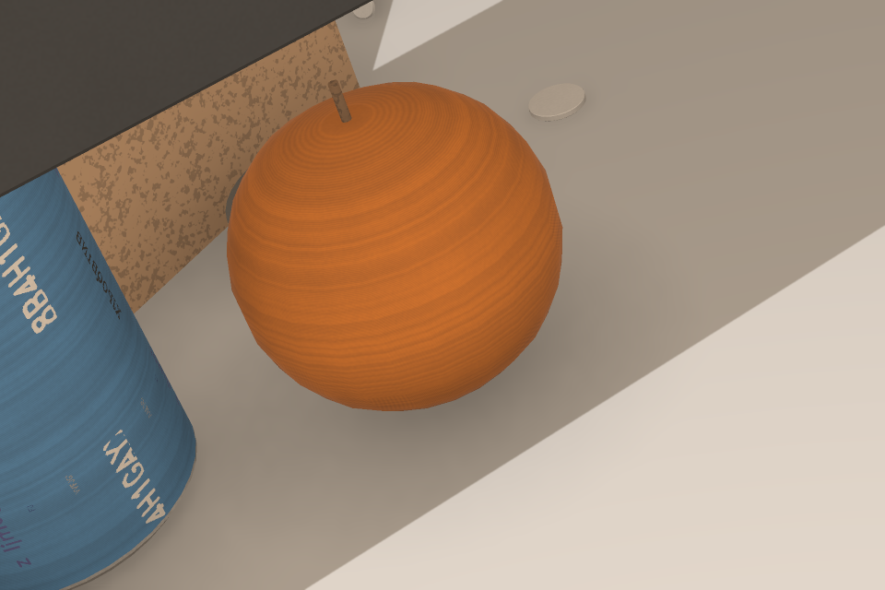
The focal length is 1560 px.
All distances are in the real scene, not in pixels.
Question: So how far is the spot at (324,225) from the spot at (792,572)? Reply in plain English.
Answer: Looks like 12.6 cm.

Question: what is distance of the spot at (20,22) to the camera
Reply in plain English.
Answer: 22.4 cm.

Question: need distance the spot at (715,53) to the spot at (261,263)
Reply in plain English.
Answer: Roughly 19.4 cm.

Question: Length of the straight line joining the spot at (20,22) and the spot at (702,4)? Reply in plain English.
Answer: roughly 33.1 cm

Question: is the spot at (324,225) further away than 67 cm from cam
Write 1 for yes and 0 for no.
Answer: 0

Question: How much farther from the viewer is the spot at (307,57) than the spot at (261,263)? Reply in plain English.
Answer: Close to 14.5 cm.

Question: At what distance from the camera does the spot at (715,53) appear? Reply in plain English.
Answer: It's about 49.0 cm away.

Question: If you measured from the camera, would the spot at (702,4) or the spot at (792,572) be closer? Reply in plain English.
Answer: the spot at (792,572)

